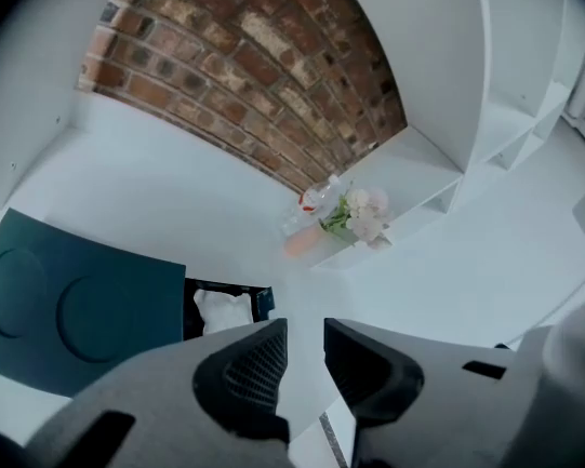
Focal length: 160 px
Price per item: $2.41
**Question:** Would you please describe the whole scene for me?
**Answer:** The camera looks past two dark gripper fingers towards a white surface and white shelving, with brickwork visible behind. A dark teal object with circular outlines lies on the left, next to a dark container with something white inside. Pale flowers with green leaves and a clear item stand near the shelving.

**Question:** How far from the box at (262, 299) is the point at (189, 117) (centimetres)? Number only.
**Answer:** 44.9

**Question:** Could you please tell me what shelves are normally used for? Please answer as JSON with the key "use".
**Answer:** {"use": "storing or displaying items"}

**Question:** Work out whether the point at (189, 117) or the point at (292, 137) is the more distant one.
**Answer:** point at (292, 137)

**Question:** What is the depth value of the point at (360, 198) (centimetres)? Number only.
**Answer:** 29.8

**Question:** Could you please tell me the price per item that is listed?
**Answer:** The listed price per item is $2.41.

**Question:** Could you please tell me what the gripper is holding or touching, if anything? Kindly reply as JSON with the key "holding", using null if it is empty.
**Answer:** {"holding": null}

